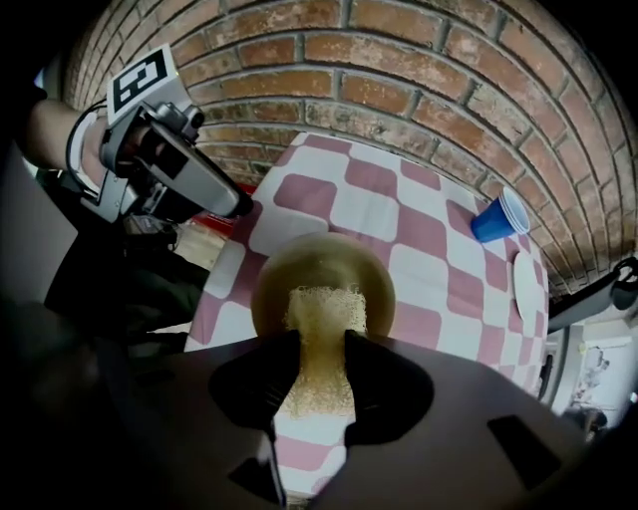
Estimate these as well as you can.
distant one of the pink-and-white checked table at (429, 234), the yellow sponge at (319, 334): the pink-and-white checked table
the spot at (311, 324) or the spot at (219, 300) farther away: the spot at (219, 300)
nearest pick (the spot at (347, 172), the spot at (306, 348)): the spot at (306, 348)
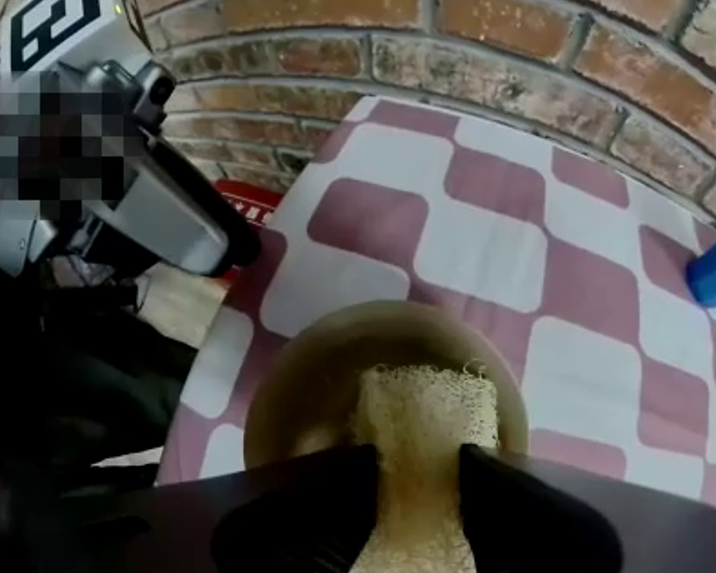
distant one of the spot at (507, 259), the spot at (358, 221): the spot at (358, 221)
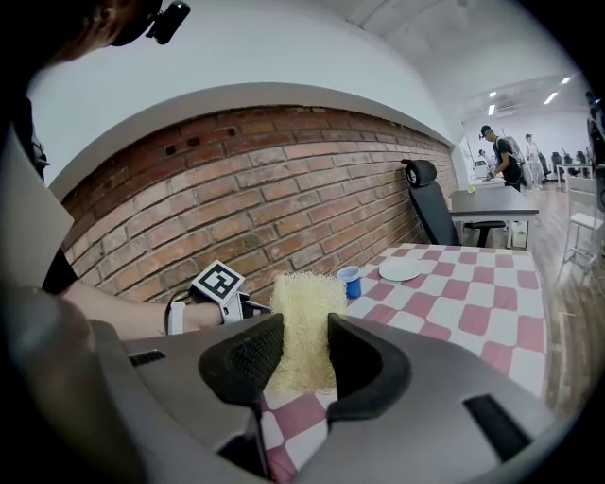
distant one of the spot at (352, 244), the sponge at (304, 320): the spot at (352, 244)
